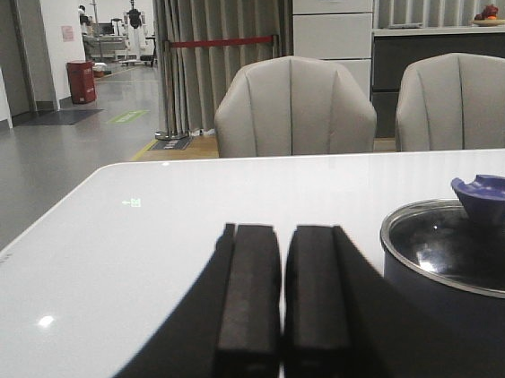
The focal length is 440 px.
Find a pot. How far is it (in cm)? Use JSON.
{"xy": [500, 287], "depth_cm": 31.1}
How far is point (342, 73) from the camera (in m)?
1.287
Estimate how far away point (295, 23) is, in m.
2.663
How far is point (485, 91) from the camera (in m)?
1.289
